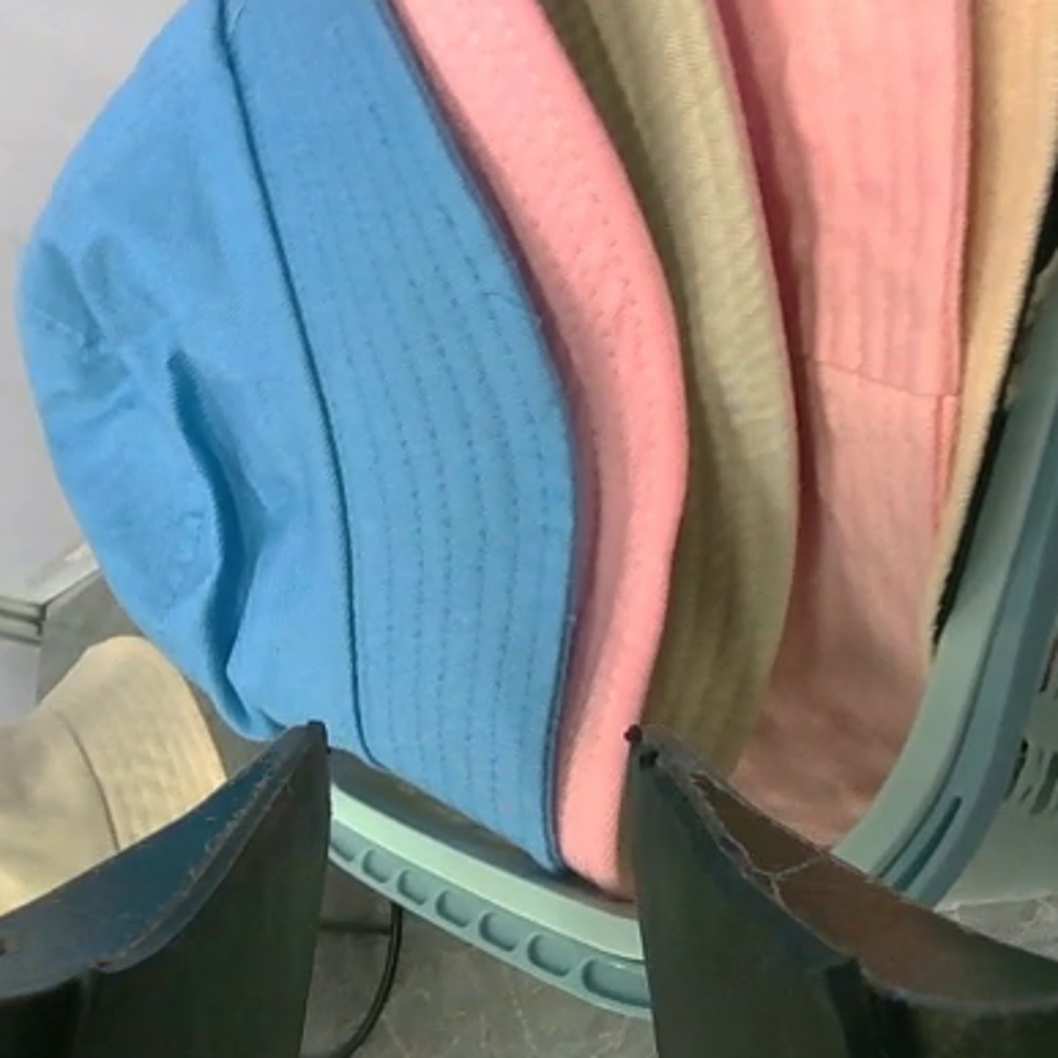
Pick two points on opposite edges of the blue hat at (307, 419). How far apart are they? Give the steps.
True size ≈ 18.5 cm
Opposite edges: (156, 39), (465, 814)
Size in pixels = √((465 − 156)² + (814 − 39)²) = 834 px
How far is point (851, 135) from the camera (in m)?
0.155
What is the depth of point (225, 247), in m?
0.214
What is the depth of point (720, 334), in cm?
17.8
